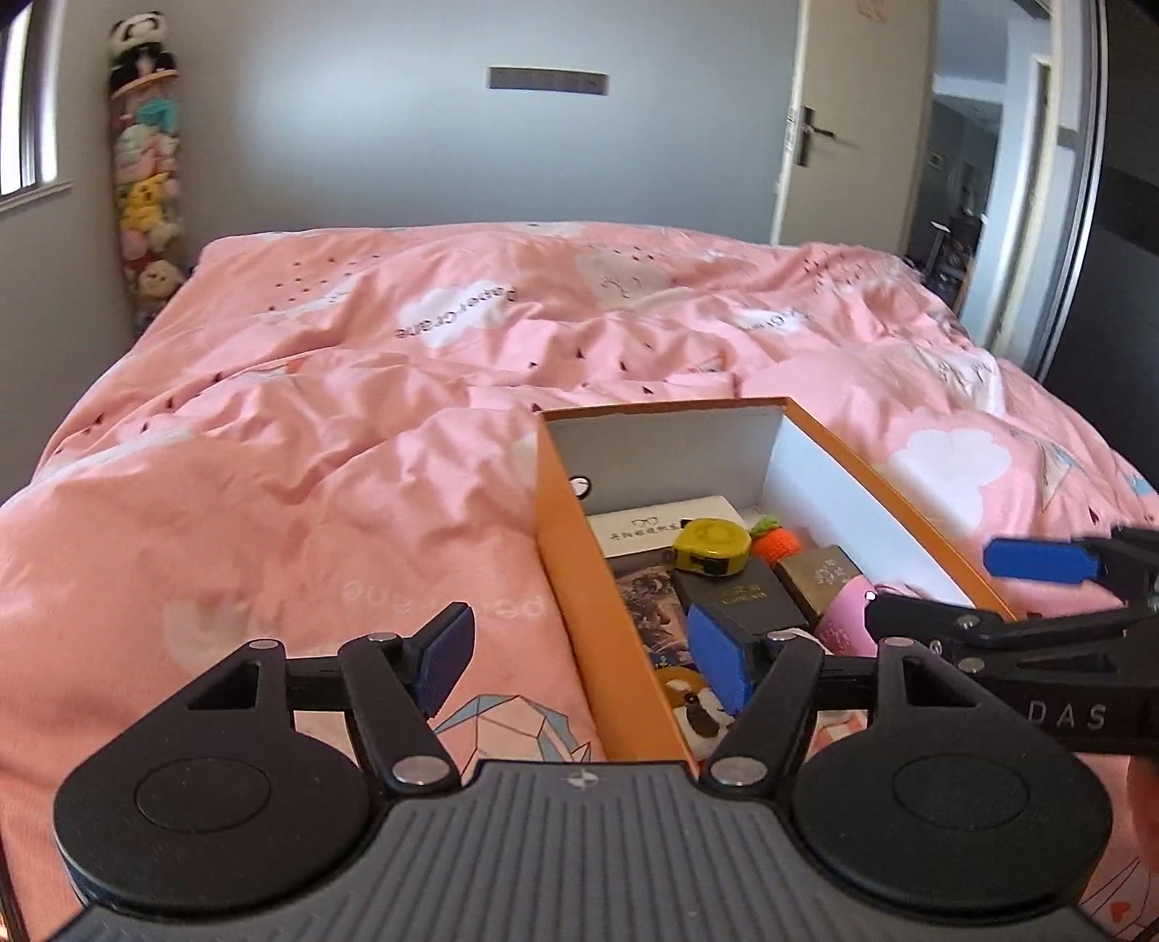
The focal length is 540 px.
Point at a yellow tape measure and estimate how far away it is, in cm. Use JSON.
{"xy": [710, 548], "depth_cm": 36.2}
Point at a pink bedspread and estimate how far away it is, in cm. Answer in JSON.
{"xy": [308, 459], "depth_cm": 41.8}
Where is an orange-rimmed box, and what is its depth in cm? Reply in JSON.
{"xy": [758, 453], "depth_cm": 45.3}
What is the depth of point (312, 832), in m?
0.043
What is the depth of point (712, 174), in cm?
183.7
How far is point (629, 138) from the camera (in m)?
1.727
